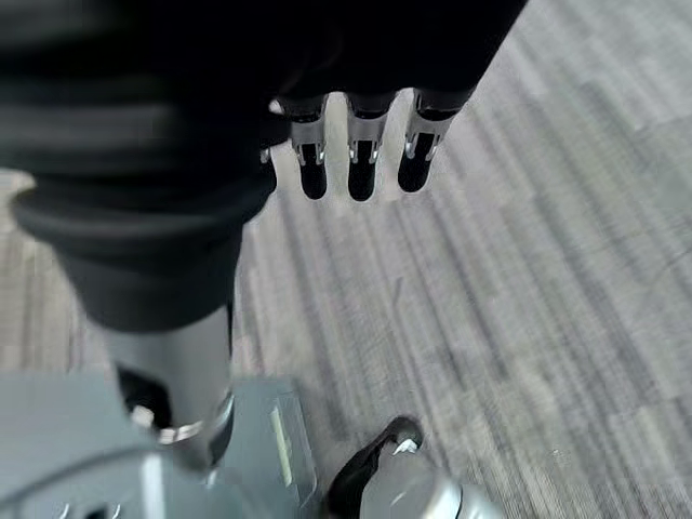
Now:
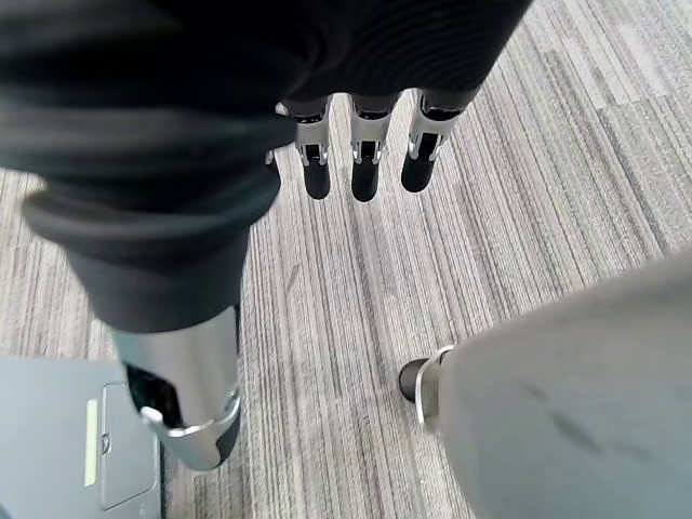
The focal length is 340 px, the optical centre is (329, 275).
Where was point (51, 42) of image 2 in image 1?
on the gripper
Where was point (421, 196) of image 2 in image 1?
[503, 210]
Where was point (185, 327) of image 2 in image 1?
on the gripper
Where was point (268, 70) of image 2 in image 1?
on the gripper
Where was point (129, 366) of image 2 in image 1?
on the gripper
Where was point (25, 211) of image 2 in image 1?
on the gripper
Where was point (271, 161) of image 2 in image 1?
on the gripper
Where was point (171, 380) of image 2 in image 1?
on the gripper
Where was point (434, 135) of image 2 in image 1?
on the gripper
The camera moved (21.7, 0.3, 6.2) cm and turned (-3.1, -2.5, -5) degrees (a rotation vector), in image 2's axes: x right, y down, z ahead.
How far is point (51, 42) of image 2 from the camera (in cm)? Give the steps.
In image 1: it moves with the camera, so can't triangulate
Depth by eye ≈ 3.8 cm
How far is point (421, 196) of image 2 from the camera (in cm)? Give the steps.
In image 1: (503, 210)
Lens distortion: small
Without the rotation = (503, 210) rotated by (3.1, 2.5, 5) degrees = (530, 206)
Disparity in x = 530 − 421 = 109 px
Pixels from centre = 530 − 329 = 201 px
Depth = (focal length × move right − pixels from centre × move ahead) / disparity = (340 × 21.7 − 201 × 6.2) / 109 = (7378 − 1246.2) / 109 = 6131.8 / 109 = 56.3 cm
